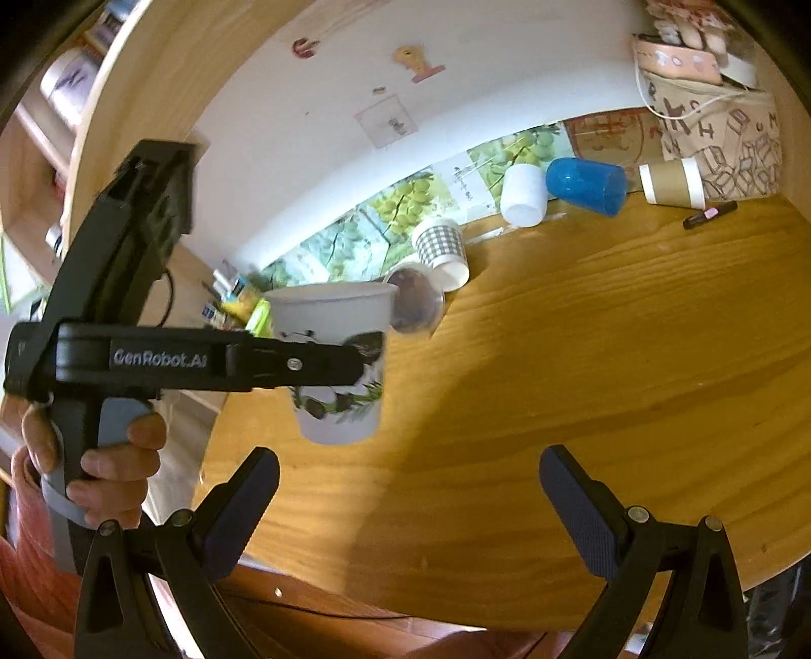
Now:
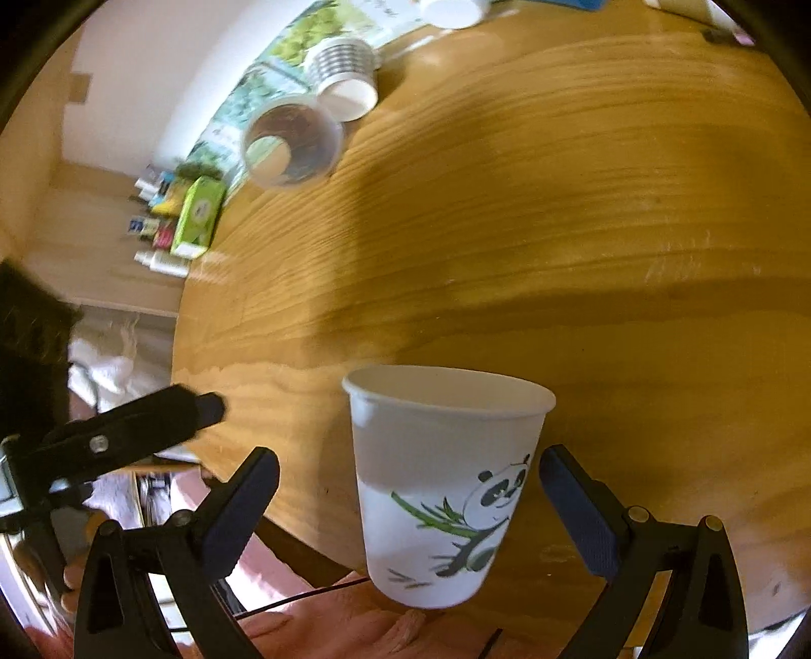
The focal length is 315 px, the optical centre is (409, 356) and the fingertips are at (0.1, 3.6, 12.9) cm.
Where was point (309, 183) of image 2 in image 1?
[414, 335]
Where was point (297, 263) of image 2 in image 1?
[404, 395]
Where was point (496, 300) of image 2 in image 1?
[563, 423]
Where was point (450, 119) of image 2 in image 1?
[527, 308]
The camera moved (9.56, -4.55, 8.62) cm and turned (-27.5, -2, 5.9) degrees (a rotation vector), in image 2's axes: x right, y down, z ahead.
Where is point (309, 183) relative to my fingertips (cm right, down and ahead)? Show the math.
In image 1: (414, 335)
Lens distortion: too large to triangulate
Depth by eye ≈ 22.4 cm
Right of the camera ≈ -8.4 cm
Down from the camera ≈ -14.5 cm
Offset = (right, down, depth) − fingertips = (-8.4, -14.5, 22.4) − (0.1, 3.6, 12.9) = (-8.5, -18.1, 9.5) cm
Between the fingers? no
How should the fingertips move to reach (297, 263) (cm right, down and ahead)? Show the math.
In image 1: (404, 395)
Lens distortion: too large to triangulate
Depth by eye ≈ 24.5 cm
Right of the camera ≈ -9.5 cm
Down from the camera ≈ -7.9 cm
Offset = (right, down, depth) − fingertips = (-9.5, -7.9, 24.5) − (0.1, 3.6, 12.9) = (-9.6, -11.5, 11.6) cm
Between the fingers? no
